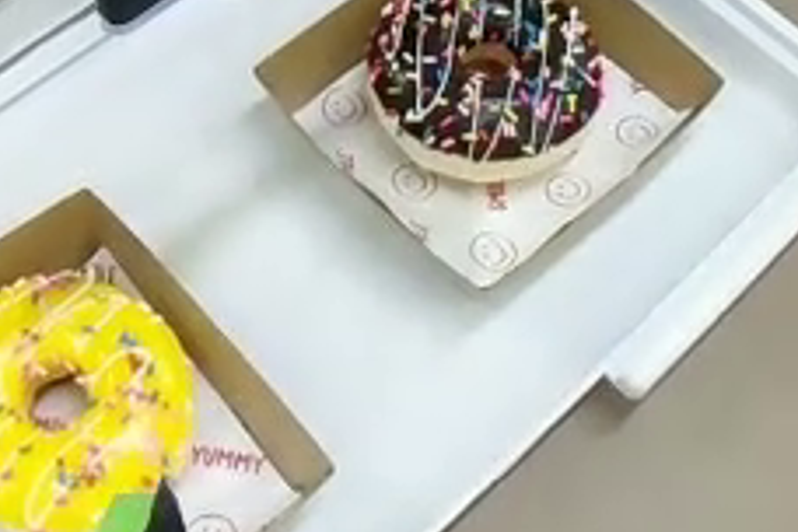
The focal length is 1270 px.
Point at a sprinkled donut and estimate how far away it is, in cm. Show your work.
Position in the image: (481, 54)
Opposite edges: (369, 73), (600, 73)
Size in pixels = 600 - 369 = 231 px
Real size ~ 9.0 cm
Depth = focal length * real size / size in pixels = 1270 * 9.0 / 231 = 49.5 cm
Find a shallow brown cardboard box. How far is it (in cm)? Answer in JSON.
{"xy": [61, 236], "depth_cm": 44.7}
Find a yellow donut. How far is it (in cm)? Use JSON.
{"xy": [47, 481], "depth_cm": 38.5}
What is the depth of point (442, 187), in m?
0.493
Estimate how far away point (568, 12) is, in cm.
51.2
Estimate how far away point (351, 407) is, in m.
0.445
